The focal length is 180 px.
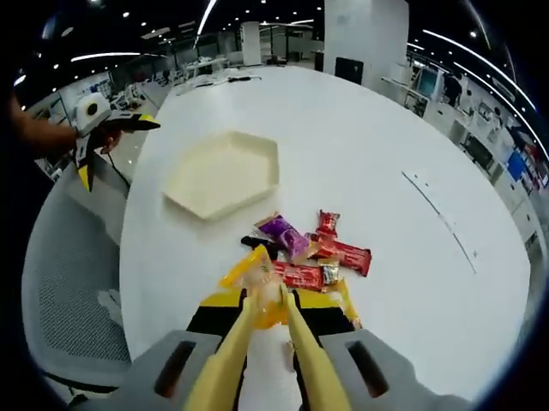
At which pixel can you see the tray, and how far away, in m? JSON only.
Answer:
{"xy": [225, 174], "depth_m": 0.318}

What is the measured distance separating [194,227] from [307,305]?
220 millimetres

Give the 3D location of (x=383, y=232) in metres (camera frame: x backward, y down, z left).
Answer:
(-0.235, 0.034, -0.169)

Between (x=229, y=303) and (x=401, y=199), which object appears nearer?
(x=229, y=303)

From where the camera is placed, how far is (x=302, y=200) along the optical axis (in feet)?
0.916

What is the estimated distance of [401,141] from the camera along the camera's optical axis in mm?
407

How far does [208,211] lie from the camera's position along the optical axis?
267mm

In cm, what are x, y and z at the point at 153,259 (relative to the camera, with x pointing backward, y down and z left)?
(-22.2, 7.5, 17.6)

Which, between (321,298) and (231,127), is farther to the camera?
(231,127)

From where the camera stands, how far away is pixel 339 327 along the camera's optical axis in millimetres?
63

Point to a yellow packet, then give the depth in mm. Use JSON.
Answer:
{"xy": [254, 266], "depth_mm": 142}

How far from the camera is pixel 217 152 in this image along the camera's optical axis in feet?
1.192

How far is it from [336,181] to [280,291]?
23.6cm

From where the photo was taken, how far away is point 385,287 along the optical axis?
0.185 m

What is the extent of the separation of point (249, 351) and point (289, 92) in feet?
2.780

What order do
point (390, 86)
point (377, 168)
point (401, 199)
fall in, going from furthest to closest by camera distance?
point (390, 86) > point (377, 168) > point (401, 199)

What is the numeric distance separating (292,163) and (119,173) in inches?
15.86

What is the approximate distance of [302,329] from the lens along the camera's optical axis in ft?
0.211

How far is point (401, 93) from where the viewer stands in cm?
187.7
